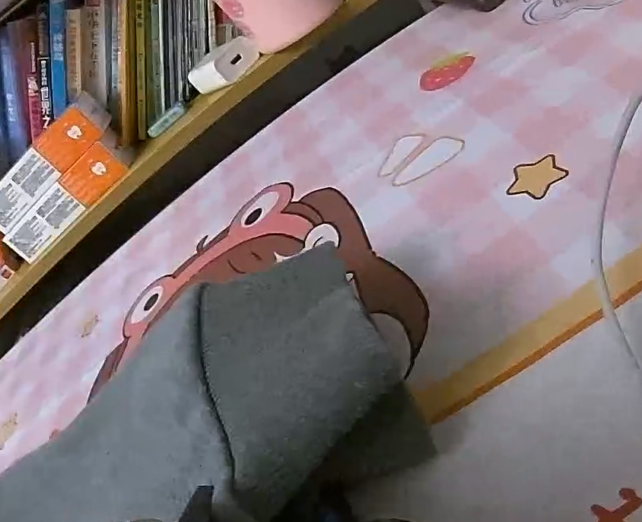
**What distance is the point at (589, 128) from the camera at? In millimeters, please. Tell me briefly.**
Somewhere near 203 millimeters.

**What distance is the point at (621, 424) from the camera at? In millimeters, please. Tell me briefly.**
Somewhere near 121 millimeters.

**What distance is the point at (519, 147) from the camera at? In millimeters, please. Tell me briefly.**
Somewhere near 223 millimeters.

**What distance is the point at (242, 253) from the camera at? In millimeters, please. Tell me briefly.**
Somewhere near 306 millimeters.

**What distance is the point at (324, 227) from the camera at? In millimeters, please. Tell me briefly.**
Somewhere near 270 millimeters.

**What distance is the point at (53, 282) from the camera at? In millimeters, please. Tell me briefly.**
Somewhere near 540 millimeters.

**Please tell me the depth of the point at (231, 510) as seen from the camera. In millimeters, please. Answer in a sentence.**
The camera is 119 millimeters from the point at (231, 510).

